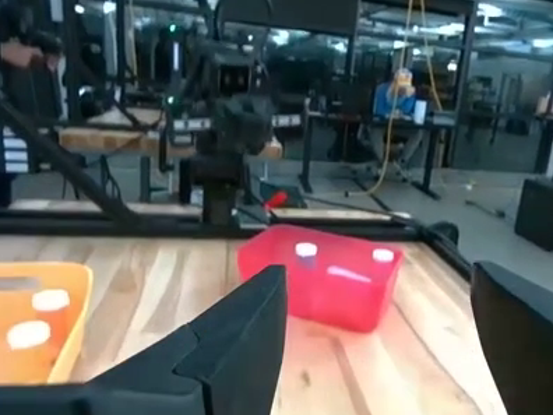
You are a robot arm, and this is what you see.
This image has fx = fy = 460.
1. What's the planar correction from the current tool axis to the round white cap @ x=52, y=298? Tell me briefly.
Go 0.268 m to the left and 0.156 m down.
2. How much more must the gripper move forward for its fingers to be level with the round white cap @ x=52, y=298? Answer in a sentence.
Counting only the direction the gripper points, the round white cap @ x=52, y=298 is ahead of the jaw tips by 0.245 m.
